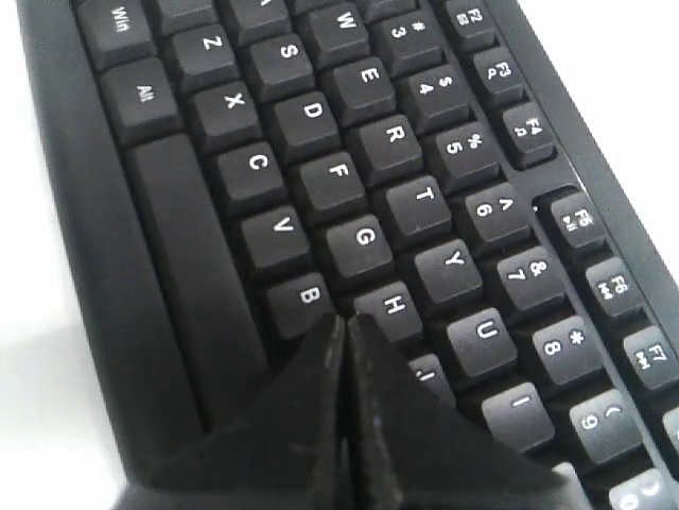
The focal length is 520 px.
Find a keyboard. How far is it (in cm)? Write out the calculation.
Location: (270, 165)
Edge pixels: (69, 254), (657, 254)
Size in the image = 657 − 69 = 588 px
Real size ≈ 15.4 cm
Depth = focal length × real size ÷ size in the image = 520 × 15.4 ÷ 588 = 13.6 cm
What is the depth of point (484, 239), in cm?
13.6
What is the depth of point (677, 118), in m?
0.183
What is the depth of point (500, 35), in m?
0.156
